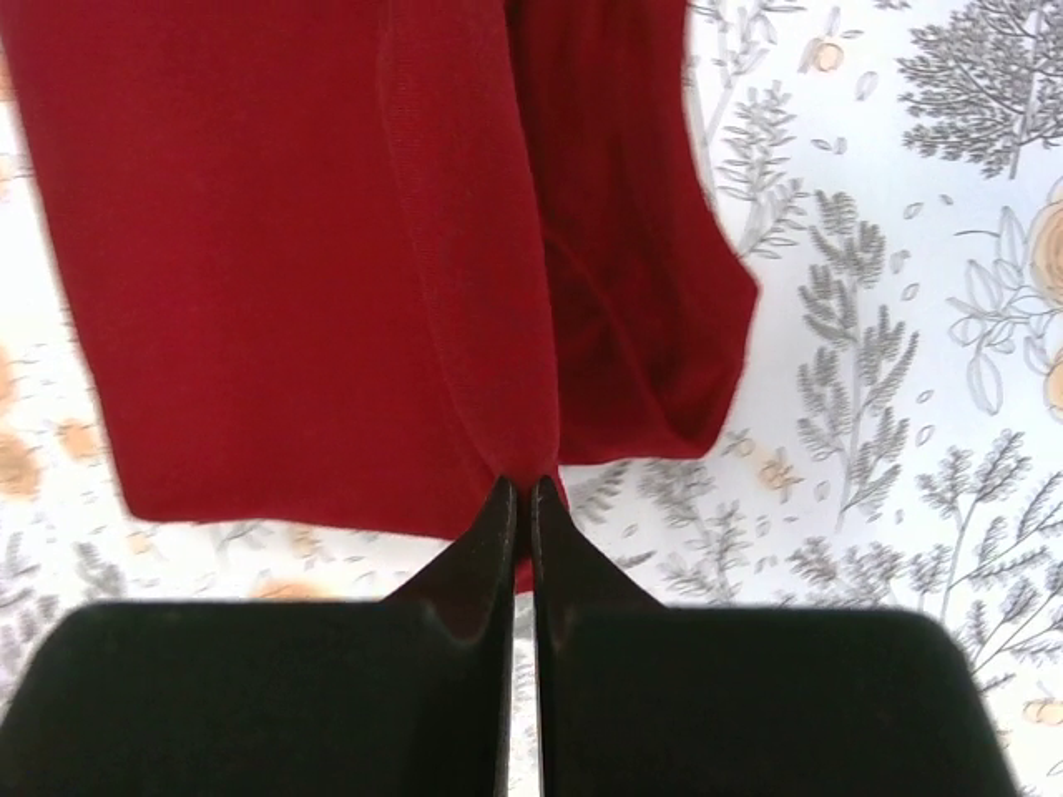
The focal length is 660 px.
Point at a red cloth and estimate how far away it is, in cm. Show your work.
Location: (296, 198)
Opposite edges: (60, 268), (743, 268)
Apparent size = 743 − 60 = 683 px
True size ≈ 24.7 cm
Depth = focal length × true size ÷ apparent size = 660 × 24.7 ÷ 683 = 23.9 cm
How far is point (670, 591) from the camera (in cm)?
24.0
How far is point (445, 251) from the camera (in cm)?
12.6
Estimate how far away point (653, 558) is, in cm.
23.8
